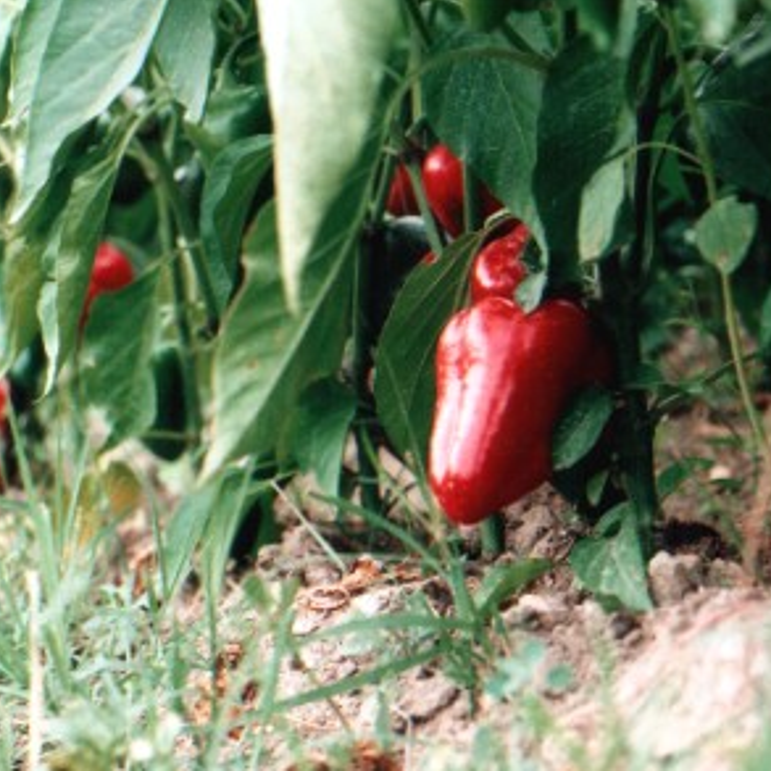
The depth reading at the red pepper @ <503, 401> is 113 cm.
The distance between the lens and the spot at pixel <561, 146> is 108 cm.
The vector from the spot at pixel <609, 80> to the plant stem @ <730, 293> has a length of 11 cm.
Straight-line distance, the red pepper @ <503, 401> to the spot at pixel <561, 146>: 12 cm.
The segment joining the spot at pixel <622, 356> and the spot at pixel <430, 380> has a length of 10 cm.
